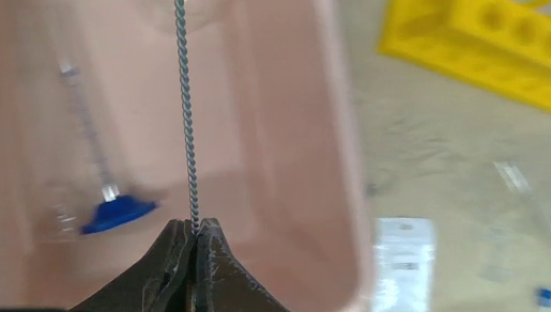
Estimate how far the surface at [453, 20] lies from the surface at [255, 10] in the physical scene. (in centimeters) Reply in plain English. The estimated distance from the surface at [453, 20] to the surface at [255, 10] is 15 centimeters.
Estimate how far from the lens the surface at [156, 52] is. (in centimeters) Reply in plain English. The surface at [156, 52] lies at roughly 36 centimeters from the camera.
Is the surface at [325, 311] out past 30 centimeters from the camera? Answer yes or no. no
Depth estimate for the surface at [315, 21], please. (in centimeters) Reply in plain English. Seen from the camera, the surface at [315, 21] lies at a depth of 26 centimeters.
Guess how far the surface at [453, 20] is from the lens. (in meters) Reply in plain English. The camera sees the surface at [453, 20] at a depth of 0.35 meters.
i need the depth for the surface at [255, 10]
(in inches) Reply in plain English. From the lens, the surface at [255, 10] is about 13 inches away.
